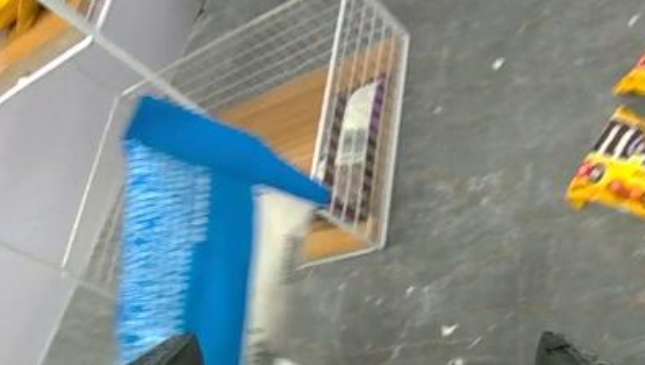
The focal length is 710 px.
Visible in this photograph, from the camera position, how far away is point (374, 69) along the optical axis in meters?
0.594

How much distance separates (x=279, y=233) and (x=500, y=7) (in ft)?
1.312

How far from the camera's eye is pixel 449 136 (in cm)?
51.9

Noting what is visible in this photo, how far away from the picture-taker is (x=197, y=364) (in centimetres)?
14.3

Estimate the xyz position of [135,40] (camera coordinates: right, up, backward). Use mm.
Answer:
(-226, 170, -907)

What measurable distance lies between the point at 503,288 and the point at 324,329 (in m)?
0.144

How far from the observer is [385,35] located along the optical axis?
0.607 meters

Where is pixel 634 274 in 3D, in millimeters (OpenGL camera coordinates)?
(172, -50, -374)

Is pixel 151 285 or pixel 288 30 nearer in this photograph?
pixel 151 285

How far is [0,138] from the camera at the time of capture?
31.76 inches

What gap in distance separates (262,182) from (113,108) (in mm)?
720

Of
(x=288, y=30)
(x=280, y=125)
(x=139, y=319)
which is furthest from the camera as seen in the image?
(x=288, y=30)

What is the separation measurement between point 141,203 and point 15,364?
72.6cm

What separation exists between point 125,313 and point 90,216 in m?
0.684

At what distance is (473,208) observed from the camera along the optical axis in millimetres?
472

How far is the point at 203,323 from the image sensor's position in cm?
18.7

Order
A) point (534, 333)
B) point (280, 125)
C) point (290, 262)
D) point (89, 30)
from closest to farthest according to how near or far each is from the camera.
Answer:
point (290, 262) < point (89, 30) < point (534, 333) < point (280, 125)

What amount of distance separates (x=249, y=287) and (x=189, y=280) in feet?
0.055

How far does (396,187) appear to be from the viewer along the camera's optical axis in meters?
0.531

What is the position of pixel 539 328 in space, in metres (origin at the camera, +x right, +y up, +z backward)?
(0.126, -0.084, -0.396)

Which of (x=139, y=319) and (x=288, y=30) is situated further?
(x=288, y=30)

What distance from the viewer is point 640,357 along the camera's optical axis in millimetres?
349

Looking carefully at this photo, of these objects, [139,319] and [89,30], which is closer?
[139,319]
